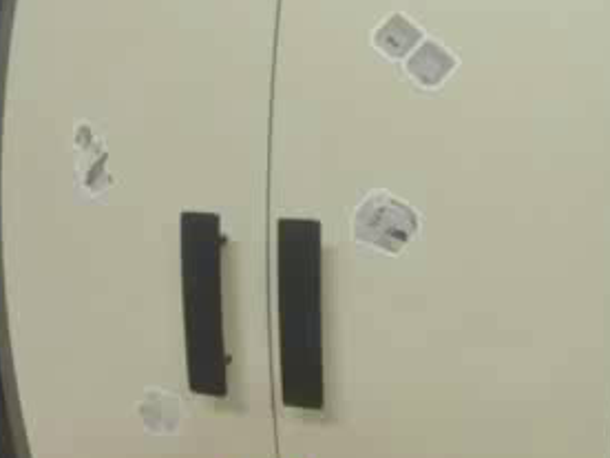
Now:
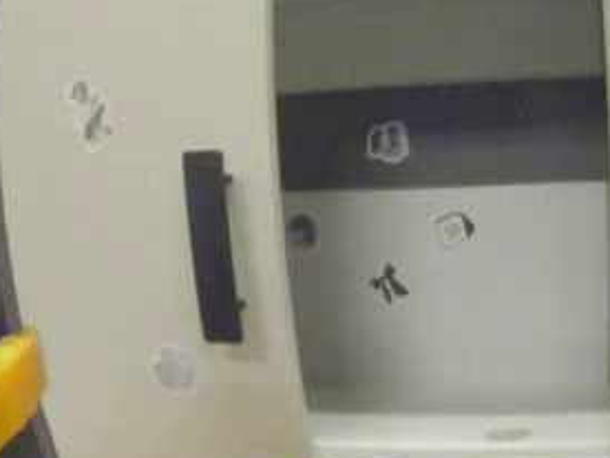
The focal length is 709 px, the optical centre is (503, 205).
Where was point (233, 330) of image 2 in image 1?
[217, 383]
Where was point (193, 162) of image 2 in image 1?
[190, 221]
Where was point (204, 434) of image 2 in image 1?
out of view
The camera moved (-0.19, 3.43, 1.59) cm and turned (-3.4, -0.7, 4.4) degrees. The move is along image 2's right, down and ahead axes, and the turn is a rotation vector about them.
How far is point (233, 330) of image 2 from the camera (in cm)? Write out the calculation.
In image 1: (217, 383)
Lens distortion: too large to triangulate
Depth by eye ≈ 45.0 cm
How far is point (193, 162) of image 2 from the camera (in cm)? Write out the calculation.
In image 1: (190, 221)
Lens distortion: too large to triangulate
Depth by eye ≈ 43.5 cm
